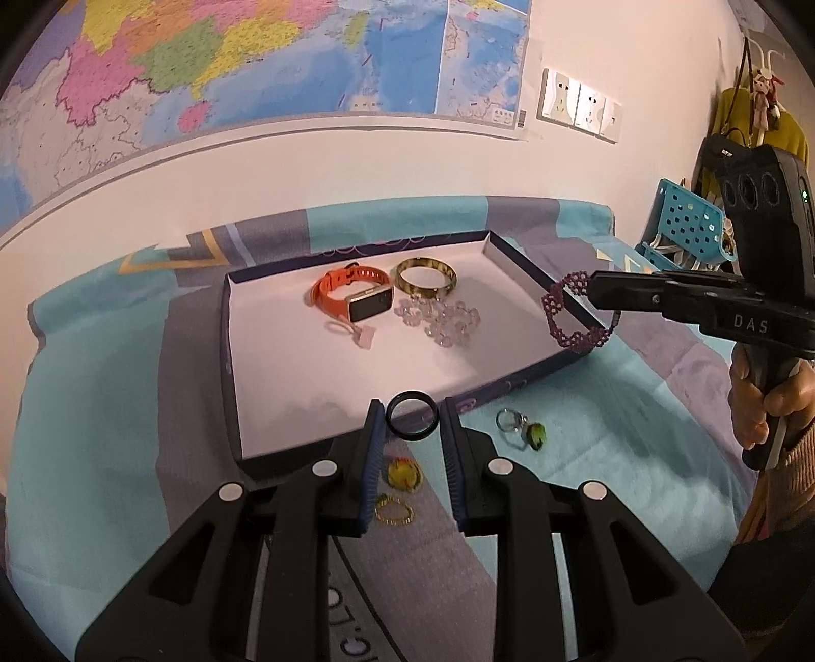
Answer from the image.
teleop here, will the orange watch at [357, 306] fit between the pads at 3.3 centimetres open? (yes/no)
No
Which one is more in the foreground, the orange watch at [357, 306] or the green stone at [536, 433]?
The green stone
